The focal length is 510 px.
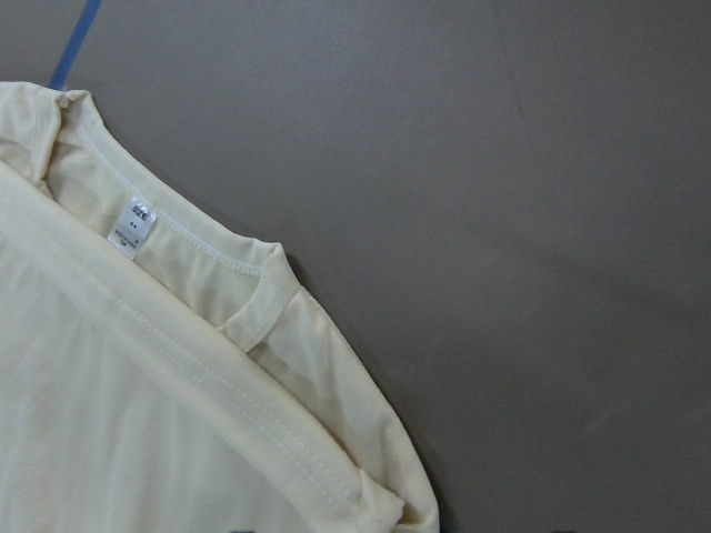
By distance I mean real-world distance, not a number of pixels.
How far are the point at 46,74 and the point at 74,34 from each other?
2.8 cm

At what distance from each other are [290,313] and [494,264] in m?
0.086

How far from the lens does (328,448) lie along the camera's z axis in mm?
200

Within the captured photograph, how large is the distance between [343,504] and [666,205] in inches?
6.17

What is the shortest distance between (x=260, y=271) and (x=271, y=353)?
0.119ft

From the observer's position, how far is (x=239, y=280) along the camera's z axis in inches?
9.12

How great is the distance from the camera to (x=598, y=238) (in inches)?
7.17

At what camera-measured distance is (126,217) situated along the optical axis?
0.259 meters

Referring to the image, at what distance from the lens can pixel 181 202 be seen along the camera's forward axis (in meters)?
0.247

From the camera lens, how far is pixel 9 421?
0.275m

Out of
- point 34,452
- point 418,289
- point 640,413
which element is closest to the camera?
point 640,413

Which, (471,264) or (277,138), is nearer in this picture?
(471,264)

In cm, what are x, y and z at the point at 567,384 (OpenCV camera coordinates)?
(7.5, 4.3, 18.3)

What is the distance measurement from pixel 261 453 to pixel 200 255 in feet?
0.307

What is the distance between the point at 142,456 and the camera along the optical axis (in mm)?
240

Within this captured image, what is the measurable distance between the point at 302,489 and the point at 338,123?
0.495ft

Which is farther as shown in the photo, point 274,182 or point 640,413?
point 274,182

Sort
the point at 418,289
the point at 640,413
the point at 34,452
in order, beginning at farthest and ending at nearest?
the point at 34,452, the point at 418,289, the point at 640,413

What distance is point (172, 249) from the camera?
0.810 feet

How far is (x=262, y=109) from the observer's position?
0.775 ft

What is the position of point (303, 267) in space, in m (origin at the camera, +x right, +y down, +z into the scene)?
(-0.023, 0.001, 0.223)

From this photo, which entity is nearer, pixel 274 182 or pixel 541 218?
pixel 541 218

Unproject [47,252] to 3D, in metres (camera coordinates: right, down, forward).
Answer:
(-0.159, -0.006, 0.264)
